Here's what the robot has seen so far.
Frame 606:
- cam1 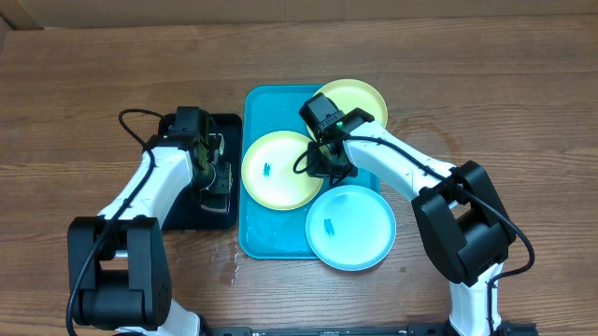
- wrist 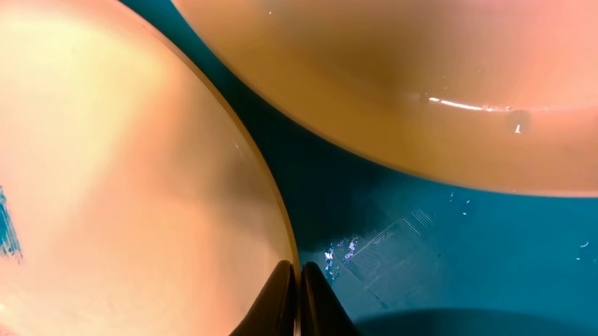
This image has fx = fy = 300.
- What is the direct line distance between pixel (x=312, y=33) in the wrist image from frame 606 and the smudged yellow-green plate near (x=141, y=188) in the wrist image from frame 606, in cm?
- 7.7 centimeters
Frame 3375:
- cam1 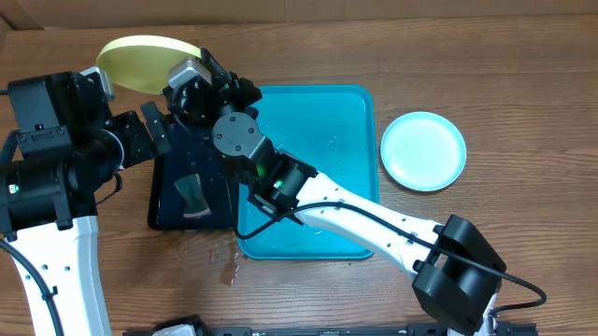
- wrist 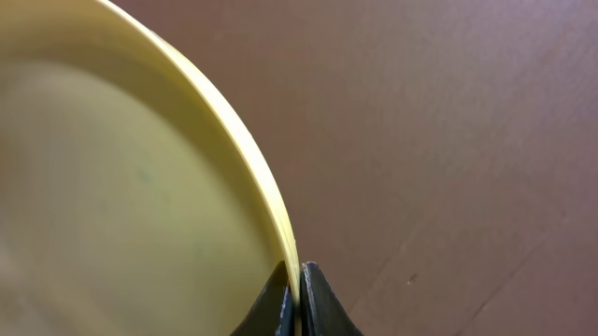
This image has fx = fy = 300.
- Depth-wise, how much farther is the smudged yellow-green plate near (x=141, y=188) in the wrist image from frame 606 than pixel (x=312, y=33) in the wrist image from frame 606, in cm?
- 2.5 centimeters
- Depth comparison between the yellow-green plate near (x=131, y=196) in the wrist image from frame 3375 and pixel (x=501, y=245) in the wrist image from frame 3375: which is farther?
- Pixel (x=501, y=245) in the wrist image from frame 3375
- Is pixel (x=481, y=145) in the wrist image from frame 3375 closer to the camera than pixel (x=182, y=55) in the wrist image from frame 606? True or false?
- False
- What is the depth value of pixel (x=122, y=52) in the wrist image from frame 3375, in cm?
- 10.0 centimeters
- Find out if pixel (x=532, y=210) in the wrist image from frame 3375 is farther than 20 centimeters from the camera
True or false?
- True
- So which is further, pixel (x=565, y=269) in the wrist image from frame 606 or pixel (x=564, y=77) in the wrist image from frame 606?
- Pixel (x=565, y=269) in the wrist image from frame 606
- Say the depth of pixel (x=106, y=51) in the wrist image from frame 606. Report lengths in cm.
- 9.3 centimeters
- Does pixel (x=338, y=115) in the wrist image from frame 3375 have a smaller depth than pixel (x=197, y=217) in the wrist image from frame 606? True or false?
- False
